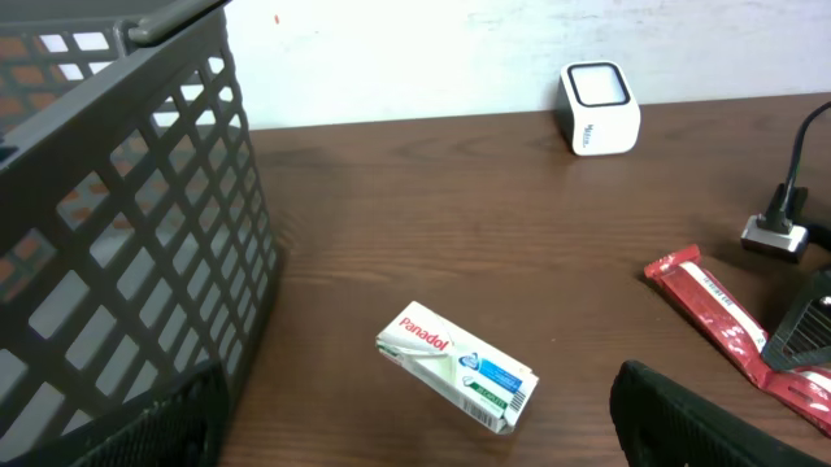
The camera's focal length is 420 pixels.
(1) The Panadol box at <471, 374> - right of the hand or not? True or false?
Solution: True.
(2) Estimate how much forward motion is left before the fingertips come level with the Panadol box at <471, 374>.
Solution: 0.176 meters.
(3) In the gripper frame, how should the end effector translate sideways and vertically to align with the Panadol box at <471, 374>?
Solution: Right by 0.040 meters; down by 0.170 meters.
